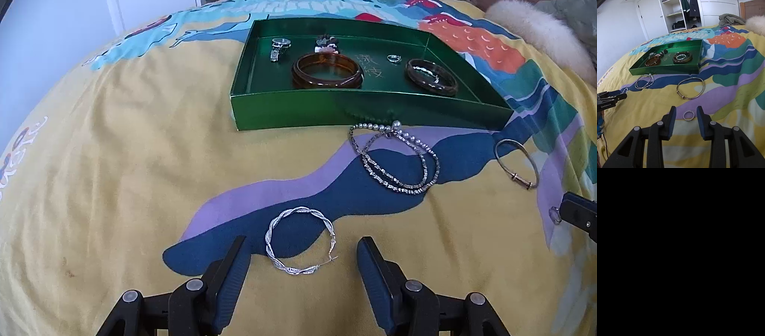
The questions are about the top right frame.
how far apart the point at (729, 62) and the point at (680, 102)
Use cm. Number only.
17.6
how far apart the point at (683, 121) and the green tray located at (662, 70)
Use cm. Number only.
17.2
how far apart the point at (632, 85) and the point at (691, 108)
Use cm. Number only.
23.1
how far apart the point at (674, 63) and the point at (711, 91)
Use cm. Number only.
18.0
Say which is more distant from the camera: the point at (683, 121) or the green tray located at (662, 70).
green tray located at (662, 70)
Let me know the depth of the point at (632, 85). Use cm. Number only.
25.7
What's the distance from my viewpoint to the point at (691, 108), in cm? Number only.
14.9
